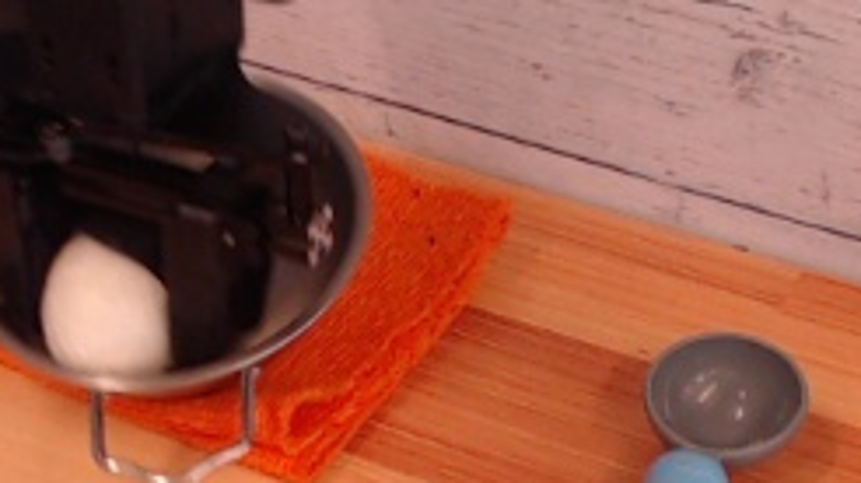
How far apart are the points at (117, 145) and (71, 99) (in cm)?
2.5
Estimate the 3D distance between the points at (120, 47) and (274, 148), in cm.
3.8
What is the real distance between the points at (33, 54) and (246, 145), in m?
0.051
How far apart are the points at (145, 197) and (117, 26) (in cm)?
4.6
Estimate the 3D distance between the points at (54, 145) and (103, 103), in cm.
3.1
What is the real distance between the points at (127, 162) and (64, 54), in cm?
3.3
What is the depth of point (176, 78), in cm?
46.3
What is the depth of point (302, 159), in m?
0.448
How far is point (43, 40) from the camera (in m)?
0.451
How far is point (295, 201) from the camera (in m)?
0.459
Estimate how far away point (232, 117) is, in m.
0.457
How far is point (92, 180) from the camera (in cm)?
47.9
